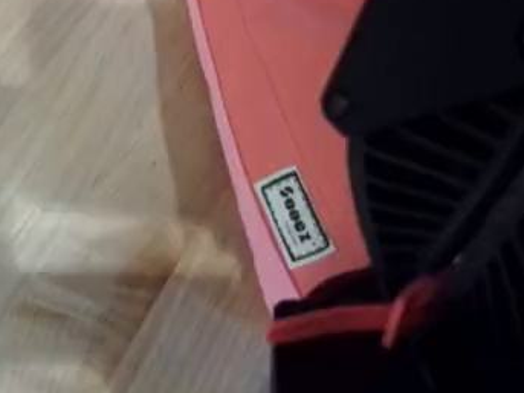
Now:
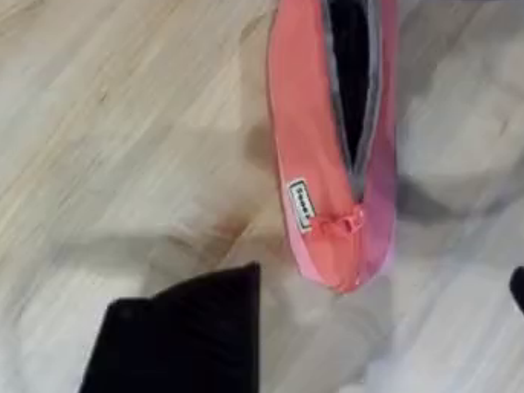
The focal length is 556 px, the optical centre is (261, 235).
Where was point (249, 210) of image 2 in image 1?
[175, 242]
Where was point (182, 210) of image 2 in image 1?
[49, 252]
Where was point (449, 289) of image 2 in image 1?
hidden
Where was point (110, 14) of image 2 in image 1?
out of view
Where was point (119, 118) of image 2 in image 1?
out of view
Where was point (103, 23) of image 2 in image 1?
out of view
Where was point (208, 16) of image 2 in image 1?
out of view
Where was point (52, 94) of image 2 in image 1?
out of view
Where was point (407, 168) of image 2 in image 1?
hidden
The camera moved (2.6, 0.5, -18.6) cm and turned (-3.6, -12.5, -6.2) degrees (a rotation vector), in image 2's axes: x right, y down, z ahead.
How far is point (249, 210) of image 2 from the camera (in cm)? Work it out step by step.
Same point in image 1: (175, 242)
Lens distortion: small
With the camera's turn undone = (175, 242) rotated by (3.6, 12.5, 6.2) degrees = (298, 204)
Parallax in x = 298 - 249 = 49 px
Pixels from centre = 298 - 261 = 37 px
Depth = (focal length * move right - pixels from centre * move ahead) / parallax = (556 * 2.6 - 37 * (-18.6)) / 49 = (1445.6 - (-688.2)) / 49 = 2133.8 / 49 = 43.5 cm
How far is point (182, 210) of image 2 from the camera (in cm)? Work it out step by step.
Same point in image 1: (49, 252)
Lens distortion: small
With the camera's turn undone = (49, 252) rotated by (3.6, 12.5, 6.2) degrees = (180, 202)
Parallax in y = 202 - 210 = -8 px, too small to triangulate
Estimated depth ≈ 42.3 cm
